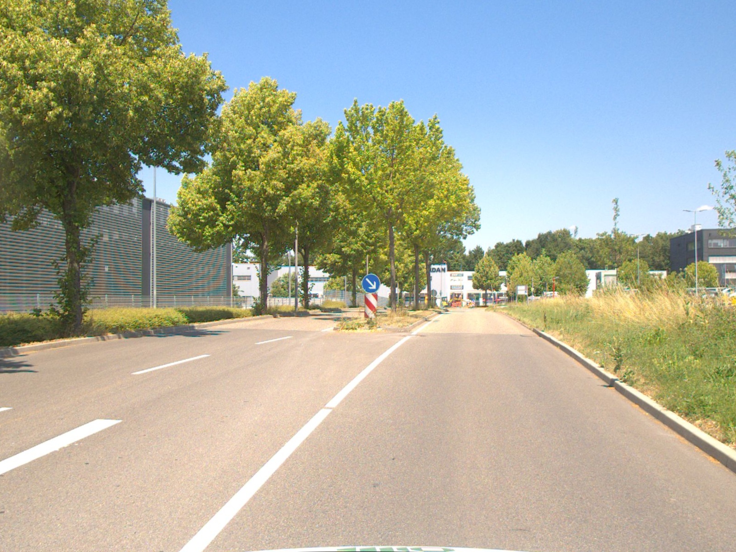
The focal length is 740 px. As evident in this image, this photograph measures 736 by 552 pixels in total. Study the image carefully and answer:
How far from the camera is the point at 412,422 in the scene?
7.90 metres

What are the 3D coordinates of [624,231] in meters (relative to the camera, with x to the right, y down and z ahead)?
(10.96, -1.83, 31.86)

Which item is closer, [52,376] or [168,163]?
[52,376]

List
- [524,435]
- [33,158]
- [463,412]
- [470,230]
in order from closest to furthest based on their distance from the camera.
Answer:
[524,435], [463,412], [33,158], [470,230]

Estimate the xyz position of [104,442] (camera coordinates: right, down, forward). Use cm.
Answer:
(-231, 139, 647)

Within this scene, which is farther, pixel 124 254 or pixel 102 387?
pixel 124 254

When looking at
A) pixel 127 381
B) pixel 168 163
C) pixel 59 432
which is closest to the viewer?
pixel 59 432

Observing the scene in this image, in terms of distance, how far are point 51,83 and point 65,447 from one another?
34.2 feet

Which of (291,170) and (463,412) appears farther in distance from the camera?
(291,170)

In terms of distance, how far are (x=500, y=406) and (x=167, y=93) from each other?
452 inches

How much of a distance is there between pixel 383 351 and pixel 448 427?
7.89m

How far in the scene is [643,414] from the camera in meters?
9.03

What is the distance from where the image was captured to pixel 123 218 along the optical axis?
4514 cm

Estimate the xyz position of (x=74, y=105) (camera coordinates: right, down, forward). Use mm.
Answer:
(-6587, -3644, 16553)

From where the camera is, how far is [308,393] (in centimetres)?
949

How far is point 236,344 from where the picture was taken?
16420 mm

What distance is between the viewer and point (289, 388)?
9.92 m

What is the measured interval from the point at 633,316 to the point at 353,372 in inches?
366

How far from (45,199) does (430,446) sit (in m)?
13.6

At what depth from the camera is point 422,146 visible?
94.8 feet

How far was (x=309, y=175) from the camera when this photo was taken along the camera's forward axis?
1394 inches

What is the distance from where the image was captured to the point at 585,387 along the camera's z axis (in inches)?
442

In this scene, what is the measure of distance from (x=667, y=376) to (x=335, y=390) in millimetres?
4548
